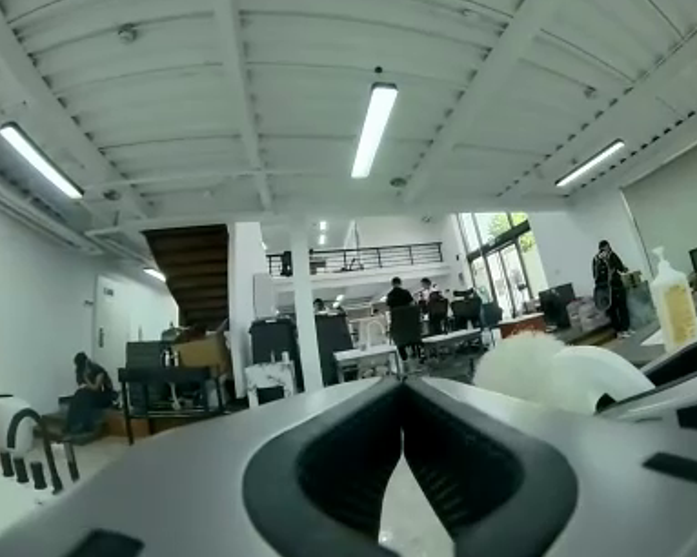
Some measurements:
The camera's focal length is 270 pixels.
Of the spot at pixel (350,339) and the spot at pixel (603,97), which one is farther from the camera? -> spot at pixel (350,339)
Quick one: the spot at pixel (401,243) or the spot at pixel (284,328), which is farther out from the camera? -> spot at pixel (401,243)
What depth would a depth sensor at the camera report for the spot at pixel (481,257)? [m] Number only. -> 5.46
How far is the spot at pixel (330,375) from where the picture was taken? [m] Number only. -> 3.58
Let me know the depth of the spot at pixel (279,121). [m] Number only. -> 2.27
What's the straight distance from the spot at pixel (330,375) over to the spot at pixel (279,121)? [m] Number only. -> 3.03
